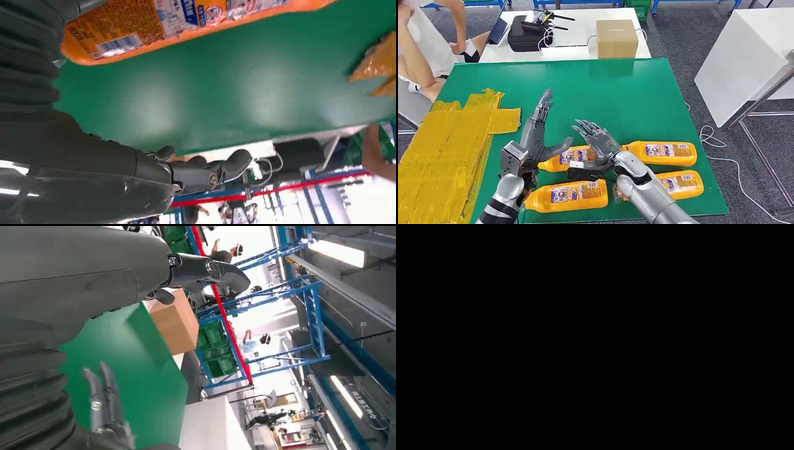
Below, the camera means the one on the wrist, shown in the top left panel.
Q1. For this image, determine the depth of the surface at (357, 163). Answer in m.
A1. The depth is 2.24 meters.

Q2. please estimate depth for the surface at (163, 141)
Answer in m.
A2. Looks like 0.54 meters.

Q3. How far away from the viewer does the surface at (357, 125) sit in m?
A3. It's about 0.68 meters away.

